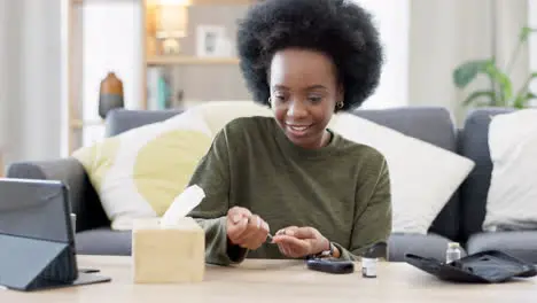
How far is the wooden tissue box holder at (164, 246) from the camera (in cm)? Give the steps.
Edges: (131, 249), (204, 249)
Physical size ≈ 12.6 cm
Size in pixels = 204 − 131 = 73 px
Focal length ≈ 1290 px
Distance = focal length × physical size ÷ size in pixels = 1290 × 12.6 ÷ 73 = 222.7 cm
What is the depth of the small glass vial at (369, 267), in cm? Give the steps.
Edges: (369, 257), (369, 277)
Physical size ≈ 3.6 cm
Size in pixels = 277 − 257 = 20 px
Distance = focal length × physical size ÷ size in pixels = 1290 × 3.6 ÷ 20 = 232.2 cm
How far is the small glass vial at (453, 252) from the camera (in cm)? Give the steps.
Edges: (450, 242), (450, 263)
Physical size ≈ 4.1 cm
Size in pixels = 263 − 242 = 21 px
Distance = focal length × physical size ÷ size in pixels = 1290 × 4.1 ÷ 21 = 251.9 cm
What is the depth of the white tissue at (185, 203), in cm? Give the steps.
Edges: (160, 225), (201, 188)
Physical size ≈ 9.9 cm
Size in pixels = √((201 − 160)² + (225 − 188)²) = 55 px
Distance = focal length × physical size ÷ size in pixels = 1290 × 9.9 ÷ 55 = 232.2 cm
